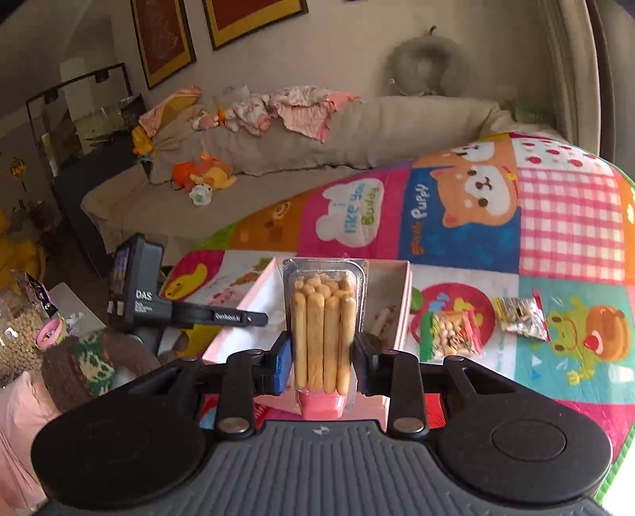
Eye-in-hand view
[request] Looking at this photo, is the spot at pixel (247, 271) or the pink box farther from where the picture was taken?
[reply] The spot at pixel (247, 271).
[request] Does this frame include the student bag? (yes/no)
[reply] No.
[request] Give a pixel on the green snack bag, and its distance along the optical axis in metres.
[reply] (451, 334), 0.320 m
[request] In this photo, does the sofa near (357, 131) lie less than 2 m from the point the shot was taken from? (yes/no)
[reply] Yes.
[request] Along the viewing direction, how far away is the spot at pixel (194, 372)? Give it in metres.
[reply] Approx. 0.079 m.
[request] What's the spatial distance between the spot at pixel (471, 169) and the spot at pixel (156, 72)? Give it in metres.
[reply] Approx. 2.415 m.
